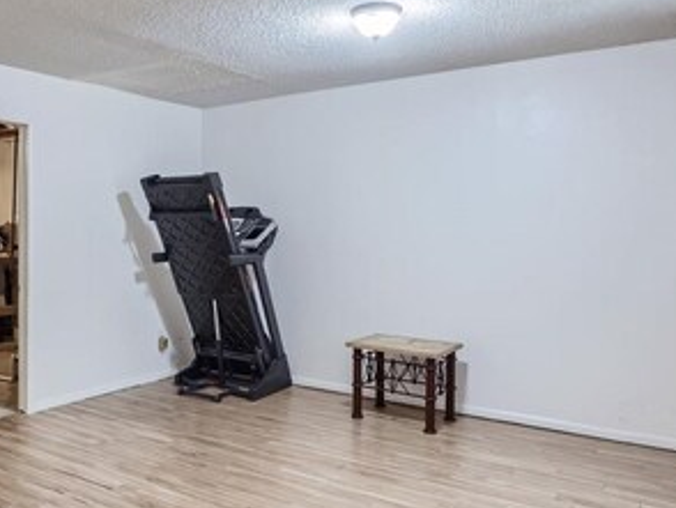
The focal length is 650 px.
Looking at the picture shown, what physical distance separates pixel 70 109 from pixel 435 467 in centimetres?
354

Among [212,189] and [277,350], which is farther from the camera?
[277,350]

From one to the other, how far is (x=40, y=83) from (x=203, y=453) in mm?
2837

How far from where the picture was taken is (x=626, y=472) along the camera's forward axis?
3889 millimetres

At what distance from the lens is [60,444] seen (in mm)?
3794

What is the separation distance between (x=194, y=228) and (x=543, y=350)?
2.56 meters

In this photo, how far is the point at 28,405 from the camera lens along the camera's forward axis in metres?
4.34

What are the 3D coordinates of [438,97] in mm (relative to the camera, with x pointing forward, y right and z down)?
(4855, 693, -1152)

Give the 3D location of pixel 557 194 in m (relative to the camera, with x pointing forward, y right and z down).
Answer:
(4.51, 1.39, -0.40)

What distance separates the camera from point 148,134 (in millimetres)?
5345

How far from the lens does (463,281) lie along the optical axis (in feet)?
15.9

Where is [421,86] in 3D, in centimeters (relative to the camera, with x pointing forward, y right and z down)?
(491, 59, -126)

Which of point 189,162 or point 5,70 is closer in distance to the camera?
point 5,70

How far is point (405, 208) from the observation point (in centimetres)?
502

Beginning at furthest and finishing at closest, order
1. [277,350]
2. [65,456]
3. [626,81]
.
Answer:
1. [277,350]
2. [626,81]
3. [65,456]

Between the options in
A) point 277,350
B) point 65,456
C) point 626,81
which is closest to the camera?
point 65,456

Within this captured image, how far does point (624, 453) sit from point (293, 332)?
2494mm

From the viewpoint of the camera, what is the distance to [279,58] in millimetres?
4222

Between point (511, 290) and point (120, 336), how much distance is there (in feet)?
9.88

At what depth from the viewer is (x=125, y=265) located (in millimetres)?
5176

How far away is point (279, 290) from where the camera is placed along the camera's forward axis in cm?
559

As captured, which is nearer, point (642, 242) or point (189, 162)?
point (642, 242)

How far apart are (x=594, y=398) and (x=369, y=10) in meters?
2.86
